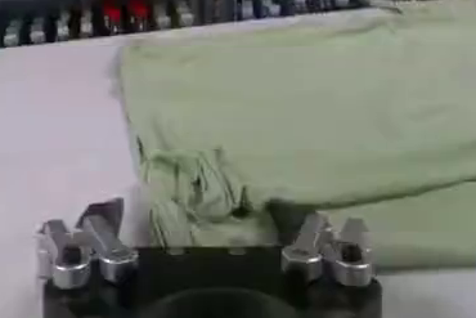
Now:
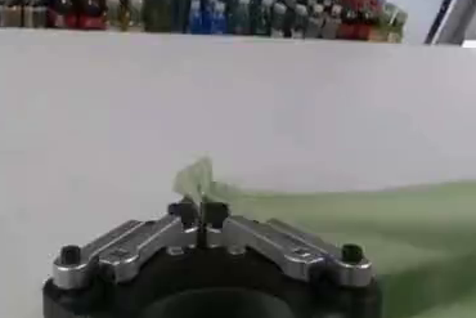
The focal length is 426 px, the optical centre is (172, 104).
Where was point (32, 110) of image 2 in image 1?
[43, 117]
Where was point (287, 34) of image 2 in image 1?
hidden
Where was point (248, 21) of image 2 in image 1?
hidden
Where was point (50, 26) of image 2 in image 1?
hidden
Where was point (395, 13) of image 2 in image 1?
out of view
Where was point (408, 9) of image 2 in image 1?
out of view
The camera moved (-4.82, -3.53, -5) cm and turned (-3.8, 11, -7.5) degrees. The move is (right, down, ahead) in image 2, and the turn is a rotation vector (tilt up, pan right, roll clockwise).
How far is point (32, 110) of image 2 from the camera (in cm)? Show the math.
In image 1: (43, 117)
Lens distortion: small
Without the rotation = (43, 117) rotated by (3.8, -11, 7.5) degrees = (-52, 65)
Disparity in x = -52 − 32 = -84 px
Pixels from centre = -52 − 172 = -224 px
Depth = (focal length × move right − pixels from centre × move ahead) / disparity = (426 × (-4.82) − (-224) × (-5)) / (-84) = (-2053.32 − 1120) / (-84) = -3173.32 / (-84) = 37.8 cm
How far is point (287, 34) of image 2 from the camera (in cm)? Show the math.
In image 1: hidden, so can't triangulate
Depth ≈ 147.0 cm
